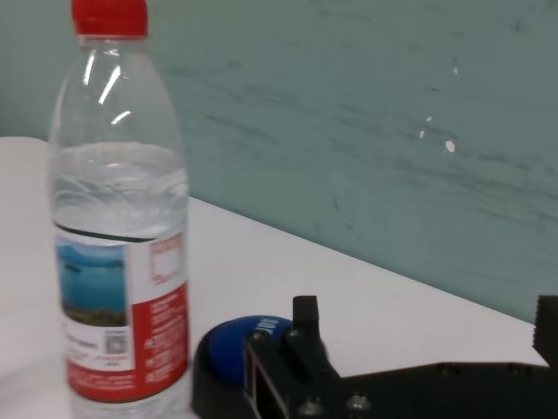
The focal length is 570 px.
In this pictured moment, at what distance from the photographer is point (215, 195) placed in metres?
0.670

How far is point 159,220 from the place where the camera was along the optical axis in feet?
0.861

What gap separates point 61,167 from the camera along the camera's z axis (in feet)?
0.836

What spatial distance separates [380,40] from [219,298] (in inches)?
9.84

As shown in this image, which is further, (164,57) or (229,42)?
(164,57)

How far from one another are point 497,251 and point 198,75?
14.56 inches

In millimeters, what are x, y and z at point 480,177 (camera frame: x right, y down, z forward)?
(157, -25, 447)

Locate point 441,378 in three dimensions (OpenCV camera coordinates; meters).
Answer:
(0.034, 0.035, 0.119)

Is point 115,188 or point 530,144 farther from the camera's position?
point 530,144

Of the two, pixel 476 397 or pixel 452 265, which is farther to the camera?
pixel 452 265

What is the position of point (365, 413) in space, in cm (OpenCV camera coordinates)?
(1.6, 3.8, 10.6)

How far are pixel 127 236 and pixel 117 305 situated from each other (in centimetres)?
3.4

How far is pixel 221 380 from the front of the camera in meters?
0.312

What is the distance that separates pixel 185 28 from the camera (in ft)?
2.090

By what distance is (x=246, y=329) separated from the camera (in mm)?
346

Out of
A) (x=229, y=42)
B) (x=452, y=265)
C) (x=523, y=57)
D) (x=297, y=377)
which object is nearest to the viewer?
(x=297, y=377)

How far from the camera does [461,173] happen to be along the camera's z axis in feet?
1.500

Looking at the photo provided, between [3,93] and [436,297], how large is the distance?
0.840 metres

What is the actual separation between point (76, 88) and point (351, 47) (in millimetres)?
302

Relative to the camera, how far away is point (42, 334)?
0.401 metres

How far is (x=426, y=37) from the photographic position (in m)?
0.451

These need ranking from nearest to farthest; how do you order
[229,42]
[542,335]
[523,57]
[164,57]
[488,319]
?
1. [542,335]
2. [523,57]
3. [488,319]
4. [229,42]
5. [164,57]

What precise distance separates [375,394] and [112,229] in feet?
0.558
